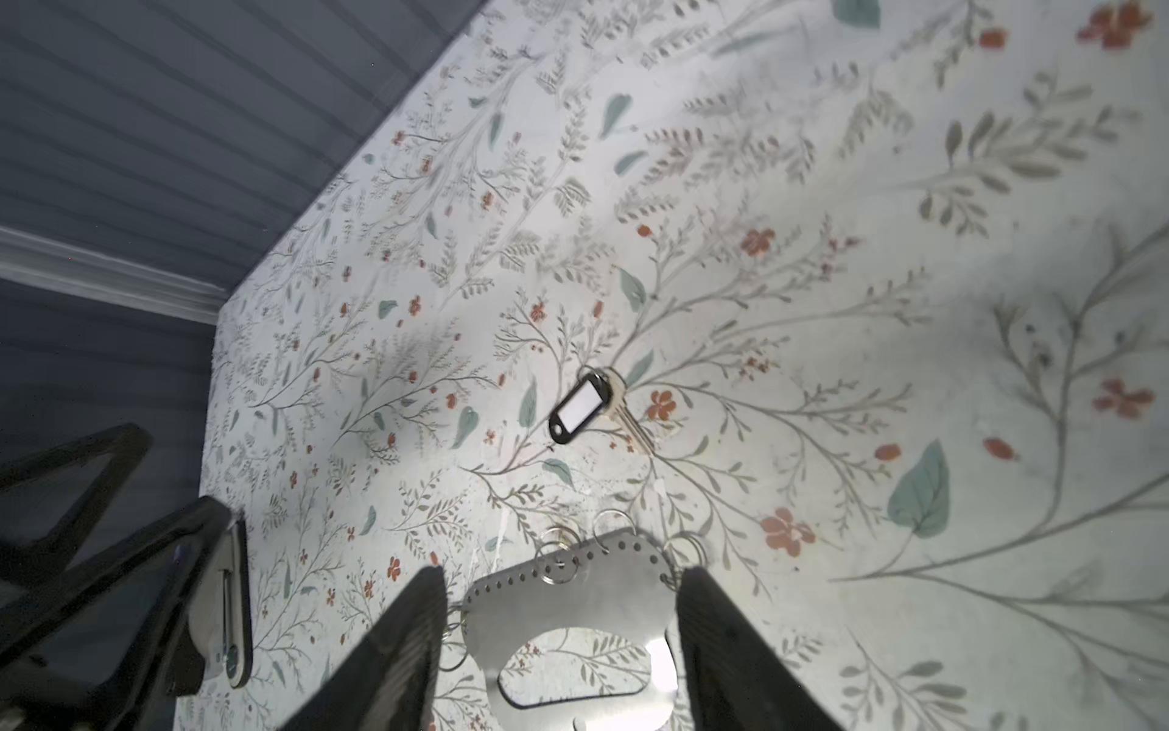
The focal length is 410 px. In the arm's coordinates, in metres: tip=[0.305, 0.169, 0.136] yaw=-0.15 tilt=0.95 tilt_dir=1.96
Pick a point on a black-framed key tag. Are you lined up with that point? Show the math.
Black-framed key tag: pixel (594, 399)
Where the gripper would land, going straight down: (713, 539)
Error right in the image ≈ -0.058 m
Error up in the image ≈ 0.067 m
Image right, in the arm's axes = (cos(yaw), sin(yaw)) = (cos(-0.15), sin(-0.15)) = (0.989, -0.149)
Image up, in the arm's axes = (-sin(yaw), cos(yaw)) = (0.149, 0.989)
Move = error right × image right + error up × image up = -0.058 × (0.989, -0.149) + 0.067 × (0.149, 0.989) = (-0.047, 0.075) m
Goal = tip + move = (0.305, 0.169) + (-0.047, 0.075) = (0.258, 0.244) m
Distance to move = √((-0.047)² + 0.075²) = 0.089 m
Lined up (within 0.02 m)? 0.089 ≥ 0.02, so no
